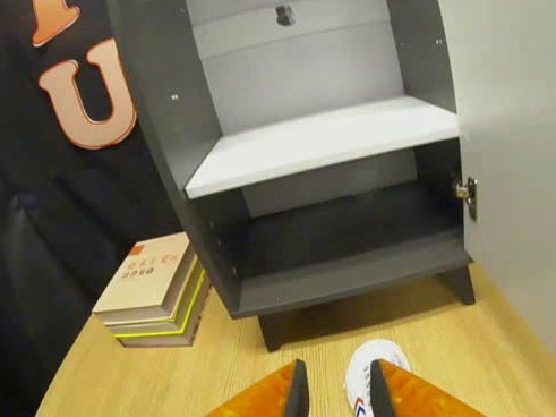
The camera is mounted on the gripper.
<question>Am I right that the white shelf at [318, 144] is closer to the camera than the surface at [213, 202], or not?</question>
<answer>yes</answer>
